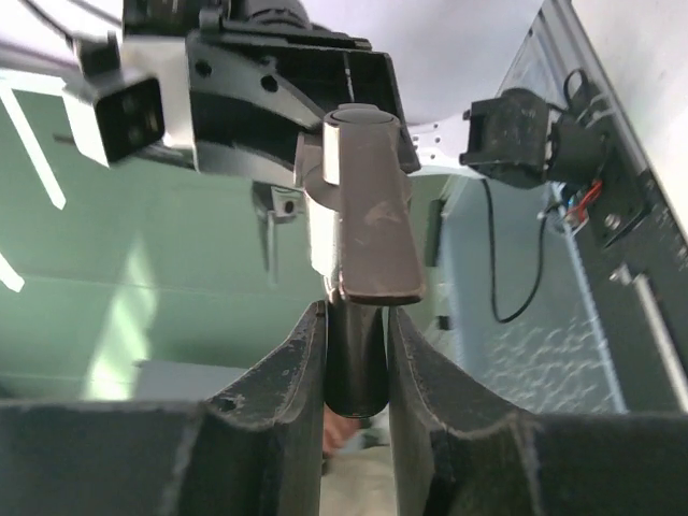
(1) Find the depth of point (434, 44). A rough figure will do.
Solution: 28 in
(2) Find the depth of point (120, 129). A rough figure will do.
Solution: 9 in
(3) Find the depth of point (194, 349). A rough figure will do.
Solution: 84 in
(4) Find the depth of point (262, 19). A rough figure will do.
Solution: 10 in
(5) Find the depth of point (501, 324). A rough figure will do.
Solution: 26 in
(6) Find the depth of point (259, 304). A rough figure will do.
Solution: 73 in
